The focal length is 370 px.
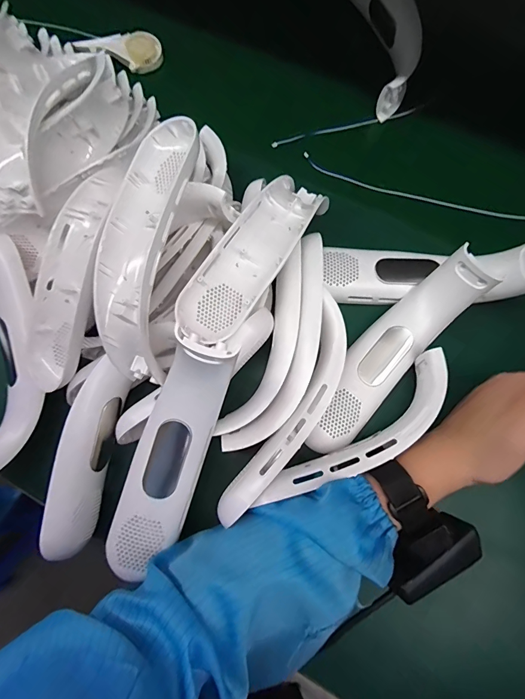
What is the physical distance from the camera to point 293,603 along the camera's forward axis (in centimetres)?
23.6

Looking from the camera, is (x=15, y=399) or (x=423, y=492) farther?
(x=15, y=399)

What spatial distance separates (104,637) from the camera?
0.203 meters

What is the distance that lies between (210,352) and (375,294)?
0.184 m

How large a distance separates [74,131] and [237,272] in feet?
0.612

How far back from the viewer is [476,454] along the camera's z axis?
9.73 inches

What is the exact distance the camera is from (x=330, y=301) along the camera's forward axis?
299 millimetres

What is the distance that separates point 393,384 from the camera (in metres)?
0.321

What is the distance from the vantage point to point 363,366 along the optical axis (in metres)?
0.313

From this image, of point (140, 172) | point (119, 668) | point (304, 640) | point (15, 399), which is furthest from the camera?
point (15, 399)

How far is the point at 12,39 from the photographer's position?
35.6cm

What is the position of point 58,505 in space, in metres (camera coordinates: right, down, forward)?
(-0.153, 0.116, 0.274)

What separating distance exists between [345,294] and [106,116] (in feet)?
0.890

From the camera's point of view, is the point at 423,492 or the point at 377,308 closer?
the point at 423,492

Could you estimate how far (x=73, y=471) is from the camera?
0.282 meters

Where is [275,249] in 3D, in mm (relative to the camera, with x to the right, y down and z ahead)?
(11, -84, 309)

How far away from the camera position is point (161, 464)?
0.266 meters

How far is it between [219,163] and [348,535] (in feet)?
1.053

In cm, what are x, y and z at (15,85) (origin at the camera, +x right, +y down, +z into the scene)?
(-20.3, -21.7, 30.2)

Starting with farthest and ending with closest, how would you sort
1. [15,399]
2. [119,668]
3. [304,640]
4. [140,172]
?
[15,399], [140,172], [304,640], [119,668]

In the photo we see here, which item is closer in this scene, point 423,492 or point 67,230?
point 423,492

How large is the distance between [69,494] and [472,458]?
294mm

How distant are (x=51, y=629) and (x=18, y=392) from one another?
0.585 feet
